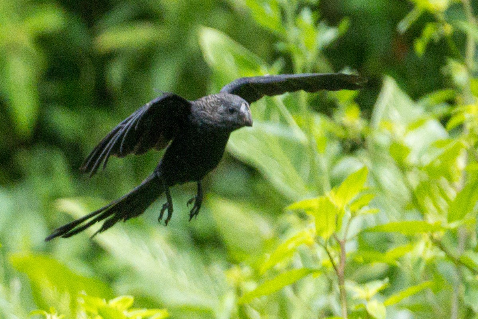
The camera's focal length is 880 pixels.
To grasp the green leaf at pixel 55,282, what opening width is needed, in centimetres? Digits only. 5.9
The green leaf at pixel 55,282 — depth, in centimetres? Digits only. 107.8
